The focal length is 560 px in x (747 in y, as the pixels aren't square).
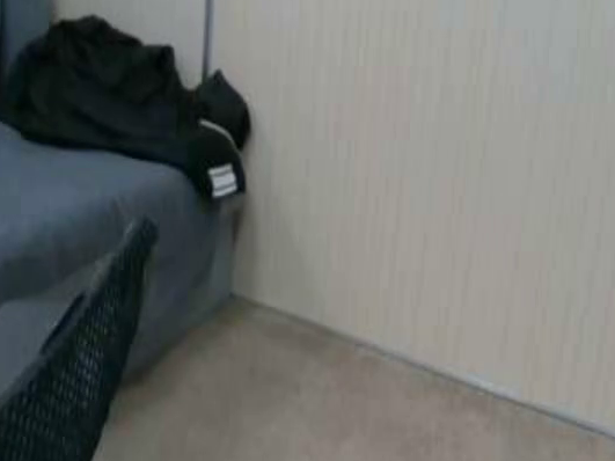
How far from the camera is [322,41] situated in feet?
4.025

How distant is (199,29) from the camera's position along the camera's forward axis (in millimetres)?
1342

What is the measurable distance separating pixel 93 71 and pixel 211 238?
0.378 meters

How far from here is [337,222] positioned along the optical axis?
4.169ft

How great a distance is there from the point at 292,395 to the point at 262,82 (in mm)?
535

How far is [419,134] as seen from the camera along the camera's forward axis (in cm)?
116.5

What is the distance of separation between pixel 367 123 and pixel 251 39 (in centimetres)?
30.4

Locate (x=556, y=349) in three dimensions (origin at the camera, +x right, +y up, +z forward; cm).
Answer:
(49.9, -17.9, 109.0)

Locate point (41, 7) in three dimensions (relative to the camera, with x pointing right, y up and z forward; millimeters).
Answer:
(-634, 399, 1433)

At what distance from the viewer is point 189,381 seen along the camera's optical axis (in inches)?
43.26

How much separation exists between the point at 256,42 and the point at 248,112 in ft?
0.389

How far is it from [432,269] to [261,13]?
563mm

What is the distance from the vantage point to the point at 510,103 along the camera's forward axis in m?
1.079

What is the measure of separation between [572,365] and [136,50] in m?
1.065

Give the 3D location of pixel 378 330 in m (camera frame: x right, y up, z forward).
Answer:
(0.160, -0.170, 1.259)

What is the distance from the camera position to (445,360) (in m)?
1.198

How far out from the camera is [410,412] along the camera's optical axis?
107.0 centimetres

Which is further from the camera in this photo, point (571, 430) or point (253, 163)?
point (253, 163)

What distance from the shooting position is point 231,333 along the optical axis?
1276 millimetres

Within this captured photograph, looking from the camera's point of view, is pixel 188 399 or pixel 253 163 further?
pixel 253 163

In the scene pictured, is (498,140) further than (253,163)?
No
